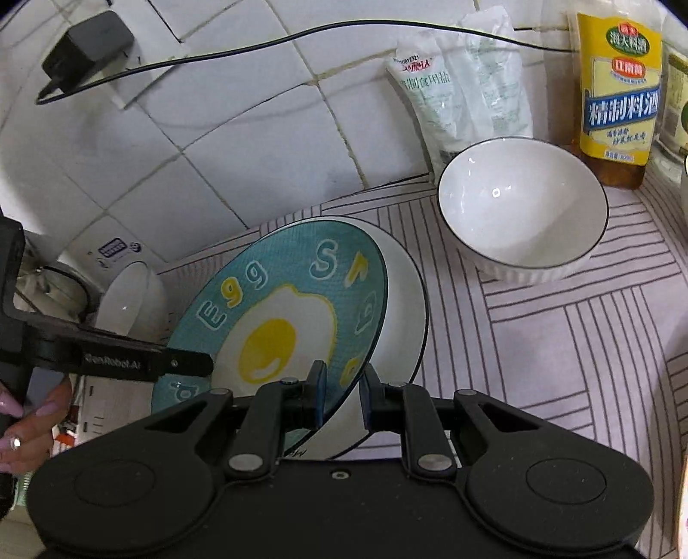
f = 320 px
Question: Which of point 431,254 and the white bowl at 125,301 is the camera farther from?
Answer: the white bowl at 125,301

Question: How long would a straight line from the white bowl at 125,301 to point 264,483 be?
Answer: 36.0 cm

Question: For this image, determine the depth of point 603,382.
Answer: 14.5 cm

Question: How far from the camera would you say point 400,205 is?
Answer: 27.7 cm

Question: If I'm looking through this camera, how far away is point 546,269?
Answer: 14.4 cm

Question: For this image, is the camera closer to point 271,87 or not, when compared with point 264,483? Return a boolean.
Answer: false

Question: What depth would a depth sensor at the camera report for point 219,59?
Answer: 18.1 cm

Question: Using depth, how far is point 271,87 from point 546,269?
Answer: 23.5 cm

